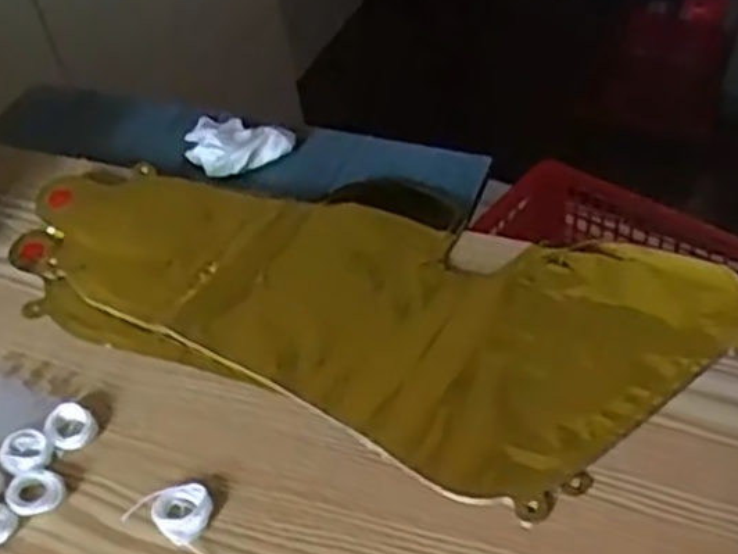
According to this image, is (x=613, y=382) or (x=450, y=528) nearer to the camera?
(x=450, y=528)

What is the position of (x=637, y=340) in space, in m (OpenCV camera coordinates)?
(0.150, 0.036, 0.513)

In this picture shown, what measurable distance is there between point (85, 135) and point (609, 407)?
18.28 inches

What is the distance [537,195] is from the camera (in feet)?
3.39

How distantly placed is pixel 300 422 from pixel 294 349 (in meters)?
0.05

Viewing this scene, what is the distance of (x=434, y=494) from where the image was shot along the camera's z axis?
18.36 inches

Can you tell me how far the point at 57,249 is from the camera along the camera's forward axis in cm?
62.1

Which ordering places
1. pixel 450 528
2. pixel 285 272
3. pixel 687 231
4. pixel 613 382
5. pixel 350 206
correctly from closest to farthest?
pixel 450 528 < pixel 613 382 < pixel 285 272 < pixel 350 206 < pixel 687 231

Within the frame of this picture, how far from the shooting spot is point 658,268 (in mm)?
544

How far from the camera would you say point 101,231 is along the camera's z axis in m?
0.63

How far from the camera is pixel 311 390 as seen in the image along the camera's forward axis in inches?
20.30

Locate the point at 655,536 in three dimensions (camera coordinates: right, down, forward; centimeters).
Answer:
(13.7, 12.4, 43.9)

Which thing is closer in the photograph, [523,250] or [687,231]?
[523,250]

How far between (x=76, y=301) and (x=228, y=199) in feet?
0.39

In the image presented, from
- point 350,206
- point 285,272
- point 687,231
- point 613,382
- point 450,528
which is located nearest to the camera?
point 450,528

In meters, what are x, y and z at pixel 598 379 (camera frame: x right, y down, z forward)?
(0.125, 0.056, 0.501)

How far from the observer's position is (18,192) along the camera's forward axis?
2.196 ft

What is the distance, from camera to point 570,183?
1054 mm

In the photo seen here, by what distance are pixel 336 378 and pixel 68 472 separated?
150 millimetres

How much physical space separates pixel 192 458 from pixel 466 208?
9.87 inches

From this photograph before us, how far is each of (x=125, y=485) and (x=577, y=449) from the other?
0.779 feet

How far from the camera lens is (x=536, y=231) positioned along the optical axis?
1.05 m

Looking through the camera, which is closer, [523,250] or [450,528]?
[450,528]
